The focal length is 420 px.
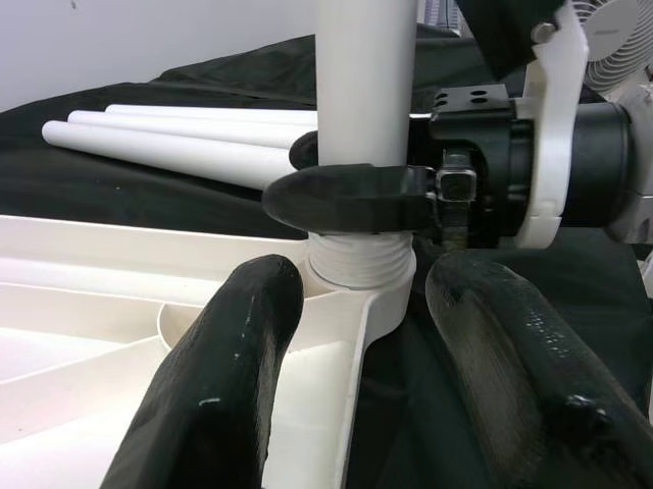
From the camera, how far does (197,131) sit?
34.1 centimetres

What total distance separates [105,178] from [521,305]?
1.150ft

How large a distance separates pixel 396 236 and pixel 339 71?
0.063 metres

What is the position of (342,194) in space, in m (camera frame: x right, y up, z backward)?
(0.004, 0.016, -0.140)

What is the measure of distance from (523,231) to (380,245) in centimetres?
5.2

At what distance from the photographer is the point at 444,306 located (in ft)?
0.294

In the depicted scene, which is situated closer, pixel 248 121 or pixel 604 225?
pixel 604 225

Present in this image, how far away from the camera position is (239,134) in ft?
1.094

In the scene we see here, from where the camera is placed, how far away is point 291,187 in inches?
5.88

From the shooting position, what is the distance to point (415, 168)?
13.9 cm

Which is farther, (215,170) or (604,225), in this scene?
(215,170)

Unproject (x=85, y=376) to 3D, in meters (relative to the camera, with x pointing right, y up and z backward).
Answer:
(-0.099, -0.055, -0.170)

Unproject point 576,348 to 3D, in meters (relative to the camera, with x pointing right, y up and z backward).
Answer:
(0.036, -0.016, -0.061)

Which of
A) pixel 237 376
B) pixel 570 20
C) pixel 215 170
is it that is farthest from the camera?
pixel 215 170

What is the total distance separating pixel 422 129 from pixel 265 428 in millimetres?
125

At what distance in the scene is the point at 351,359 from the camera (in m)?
0.179

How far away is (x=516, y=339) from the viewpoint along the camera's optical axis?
0.063 m

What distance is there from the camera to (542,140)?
0.134 meters

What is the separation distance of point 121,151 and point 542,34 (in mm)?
332

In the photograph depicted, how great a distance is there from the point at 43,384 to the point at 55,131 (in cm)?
28.9

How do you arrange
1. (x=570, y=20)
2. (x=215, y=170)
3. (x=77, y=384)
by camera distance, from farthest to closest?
1. (x=215, y=170)
2. (x=77, y=384)
3. (x=570, y=20)

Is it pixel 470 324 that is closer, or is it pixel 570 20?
pixel 470 324

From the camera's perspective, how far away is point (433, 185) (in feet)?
0.459
